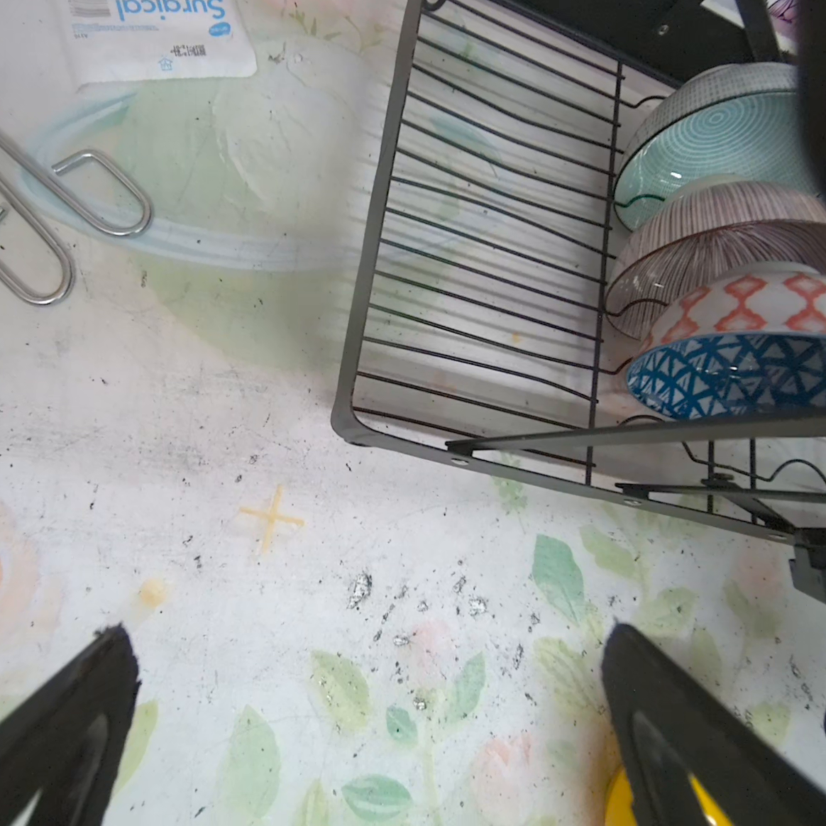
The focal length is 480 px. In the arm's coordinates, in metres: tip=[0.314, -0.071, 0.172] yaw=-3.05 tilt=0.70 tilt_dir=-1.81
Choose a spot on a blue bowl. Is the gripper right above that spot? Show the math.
Blue bowl: pixel (755, 372)
Where the gripper would land: (288, 552)
Error right in the image ~ 0.180 m
Error up in the image ~ 0.073 m
Image right, in the arm's axes = (cos(yaw), sin(yaw)) = (cos(-3.05), sin(-3.05)) = (-0.996, -0.091)
Image up, in the arm's axes = (-sin(yaw), cos(yaw)) = (0.091, -0.996)
Move = error right * image right + error up * image up = 0.180 * (-0.996, -0.091) + 0.073 * (0.091, -0.996) = (-0.173, -0.089) m
New position = tip + move = (0.314, -0.071) + (-0.173, -0.089) = (0.141, -0.160) m
Length of the move = sqrt((-0.173)**2 + (-0.089)**2) = 0.195 m
Lined up (within 0.02 m)? 0.195 >= 0.02, so no
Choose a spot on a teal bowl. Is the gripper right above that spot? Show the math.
Teal bowl: pixel (717, 133)
Where the gripper would land: (288, 552)
Error right in the image ~ 0.241 m
Error up in the image ~ 0.222 m
Image right, in the arm's axes = (cos(yaw), sin(yaw)) = (cos(-3.05), sin(-3.05)) = (-0.996, -0.091)
Image up, in the arm's axes = (-sin(yaw), cos(yaw)) = (0.091, -0.996)
Move = error right * image right + error up * image up = 0.241 * (-0.996, -0.091) + 0.222 * (0.091, -0.996) = (-0.220, -0.243) m
New position = tip + move = (0.314, -0.071) + (-0.220, -0.243) = (0.094, -0.314) m
Length of the move = sqrt((-0.220)**2 + (-0.243)**2) = 0.328 m
Lined up (within 0.02 m)? 0.328 >= 0.02, so no
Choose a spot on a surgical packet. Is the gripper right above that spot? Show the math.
Surgical packet: pixel (157, 33)
Where the gripper would land: (288, 552)
Error right in the image ~ -0.078 m
Error up in the image ~ 0.258 m
Image right, in the arm's axes = (cos(yaw), sin(yaw)) = (cos(-3.05), sin(-3.05)) = (-0.996, -0.091)
Image up, in the arm's axes = (-sin(yaw), cos(yaw)) = (0.091, -0.996)
Move = error right * image right + error up * image up = -0.078 * (-0.996, -0.091) + 0.258 * (0.091, -0.996) = (0.101, -0.250) m
New position = tip + move = (0.314, -0.071) + (0.101, -0.250) = (0.415, -0.321) m
Length of the move = sqrt(0.101**2 + (-0.250)**2) = 0.270 m
Lined up (within 0.02 m)? 0.270 >= 0.02, so no
